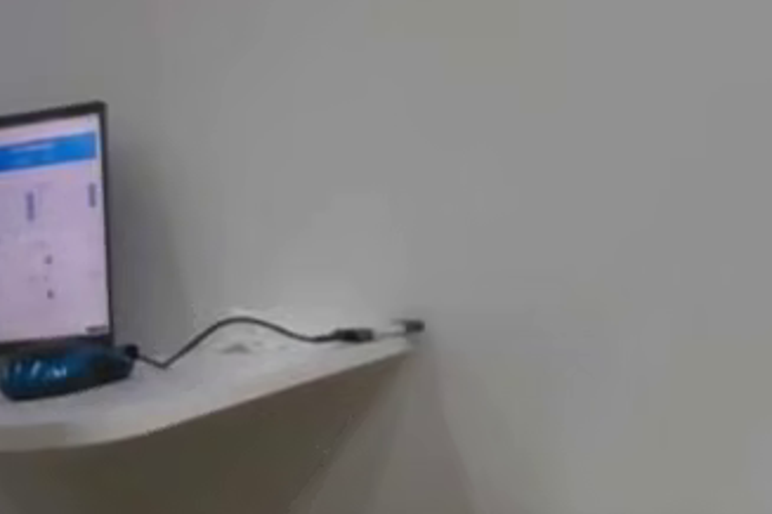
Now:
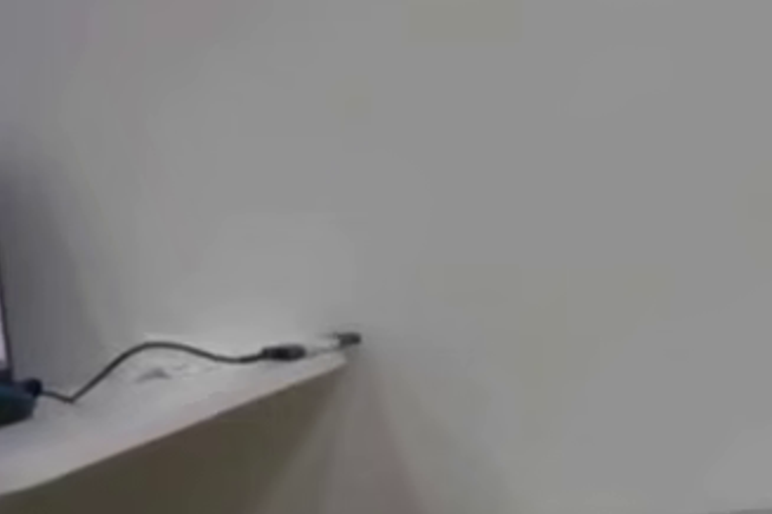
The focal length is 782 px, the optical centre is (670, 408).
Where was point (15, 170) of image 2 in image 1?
[131, 155]
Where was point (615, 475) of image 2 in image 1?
[654, 473]
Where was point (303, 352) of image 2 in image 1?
[371, 336]
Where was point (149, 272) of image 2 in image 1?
[239, 253]
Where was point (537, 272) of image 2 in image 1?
[594, 274]
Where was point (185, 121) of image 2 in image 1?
[282, 116]
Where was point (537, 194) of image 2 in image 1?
[599, 200]
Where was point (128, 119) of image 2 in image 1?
[232, 112]
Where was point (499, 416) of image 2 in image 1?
[549, 408]
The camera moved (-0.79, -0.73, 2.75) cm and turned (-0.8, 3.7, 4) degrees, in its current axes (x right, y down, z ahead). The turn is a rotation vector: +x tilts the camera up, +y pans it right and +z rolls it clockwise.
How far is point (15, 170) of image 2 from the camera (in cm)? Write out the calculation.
In image 1: (131, 155)
Lens distortion: too large to triangulate
Estimated depth ≈ 71.6 cm
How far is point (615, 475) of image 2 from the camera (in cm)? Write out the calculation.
In image 1: (654, 473)
Lens distortion: small
Corrected for the turn = (654, 473) rotated by (0.8, -3.7, -4) degrees = (608, 465)
Disparity in y = 465 - 475 = -10 px
Pixels from centre = 465 - 408 = 57 px
Depth = (focal length * move down - pixels from centre * move ahead) / disparity = (782 * (-0.73) - 57 * 2.75) / (-10) = (-570.86 - 156.75) / (-10) = -727.61 / (-10) = 72.8 cm
